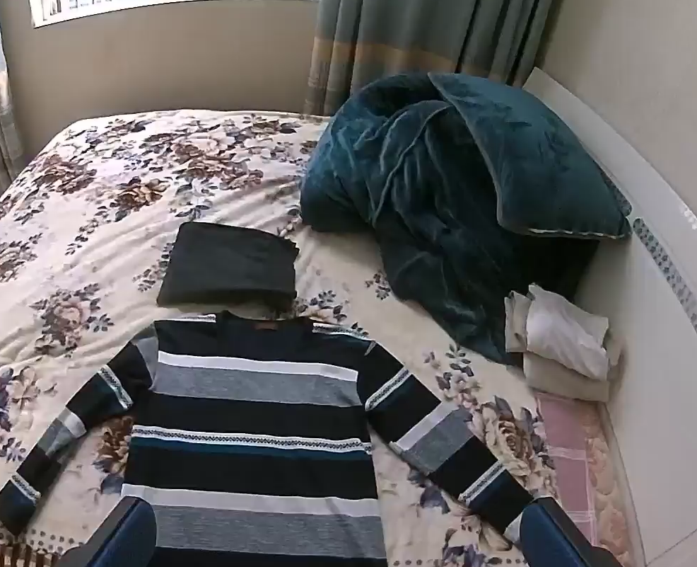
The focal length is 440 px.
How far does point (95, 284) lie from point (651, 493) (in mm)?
1392

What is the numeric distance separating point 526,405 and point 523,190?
500mm

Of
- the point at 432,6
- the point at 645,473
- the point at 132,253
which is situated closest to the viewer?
the point at 645,473

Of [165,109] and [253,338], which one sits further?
[165,109]

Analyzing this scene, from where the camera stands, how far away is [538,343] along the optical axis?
0.929 metres

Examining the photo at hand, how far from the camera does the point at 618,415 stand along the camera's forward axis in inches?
35.40

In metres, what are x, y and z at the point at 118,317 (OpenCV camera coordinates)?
(-0.521, 0.057, 0.898)

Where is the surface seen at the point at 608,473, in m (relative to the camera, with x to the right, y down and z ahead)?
(0.622, 0.410, 0.823)

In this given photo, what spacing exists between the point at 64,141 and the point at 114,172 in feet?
1.618

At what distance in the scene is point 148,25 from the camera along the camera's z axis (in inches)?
63.96

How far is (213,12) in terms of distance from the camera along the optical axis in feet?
5.331

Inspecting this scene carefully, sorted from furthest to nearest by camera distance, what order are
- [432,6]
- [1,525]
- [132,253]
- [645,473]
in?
[432,6] → [132,253] → [645,473] → [1,525]

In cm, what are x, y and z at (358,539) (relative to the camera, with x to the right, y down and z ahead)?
(1.8, 41.0, 62.2)

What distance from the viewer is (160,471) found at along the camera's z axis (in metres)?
0.649

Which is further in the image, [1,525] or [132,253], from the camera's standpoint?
[132,253]

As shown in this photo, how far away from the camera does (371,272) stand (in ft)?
3.631

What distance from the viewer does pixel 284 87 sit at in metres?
1.901

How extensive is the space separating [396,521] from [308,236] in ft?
2.495

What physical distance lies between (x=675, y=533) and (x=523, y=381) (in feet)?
1.675

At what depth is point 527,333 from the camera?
3.123 ft

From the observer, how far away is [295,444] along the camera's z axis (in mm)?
729

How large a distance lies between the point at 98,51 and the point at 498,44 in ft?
5.884
